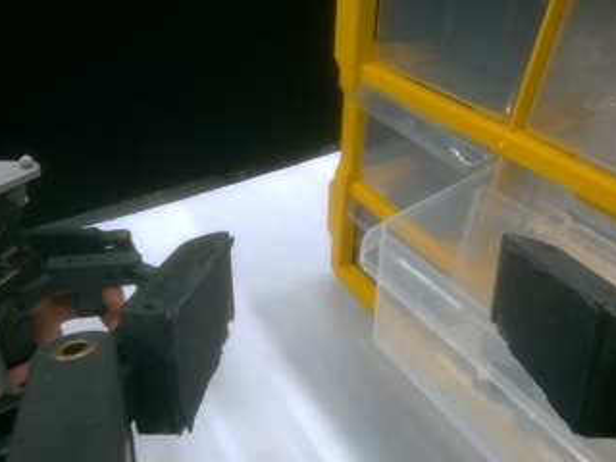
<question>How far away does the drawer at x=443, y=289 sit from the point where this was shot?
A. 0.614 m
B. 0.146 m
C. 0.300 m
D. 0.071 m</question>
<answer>B. 0.146 m</answer>
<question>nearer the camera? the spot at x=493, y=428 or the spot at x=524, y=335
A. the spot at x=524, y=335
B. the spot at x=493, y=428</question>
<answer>A. the spot at x=524, y=335</answer>
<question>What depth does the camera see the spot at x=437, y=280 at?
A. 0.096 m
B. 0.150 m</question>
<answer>B. 0.150 m</answer>
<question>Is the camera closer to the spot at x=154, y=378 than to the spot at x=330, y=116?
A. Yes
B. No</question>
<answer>A. Yes</answer>
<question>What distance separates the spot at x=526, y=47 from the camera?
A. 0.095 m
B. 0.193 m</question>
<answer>B. 0.193 m</answer>
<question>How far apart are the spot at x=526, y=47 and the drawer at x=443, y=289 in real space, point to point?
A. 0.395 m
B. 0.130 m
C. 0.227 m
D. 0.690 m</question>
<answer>B. 0.130 m</answer>
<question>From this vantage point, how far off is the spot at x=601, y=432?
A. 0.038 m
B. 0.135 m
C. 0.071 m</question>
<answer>C. 0.071 m</answer>
